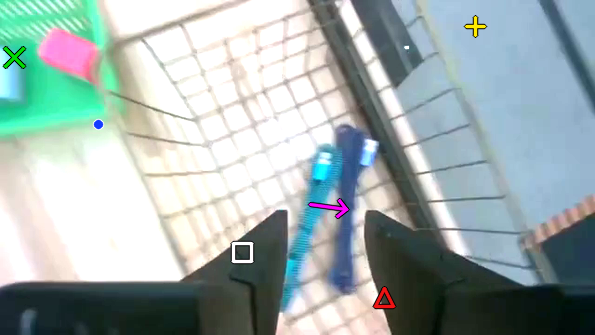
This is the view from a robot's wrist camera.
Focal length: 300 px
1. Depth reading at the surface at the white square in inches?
3
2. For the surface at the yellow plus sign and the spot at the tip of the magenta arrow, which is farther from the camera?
surface at the yellow plus sign
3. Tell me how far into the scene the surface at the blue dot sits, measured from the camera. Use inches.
12
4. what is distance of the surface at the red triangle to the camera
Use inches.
3
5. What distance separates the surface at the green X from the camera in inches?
11
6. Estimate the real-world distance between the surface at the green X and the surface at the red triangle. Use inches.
14
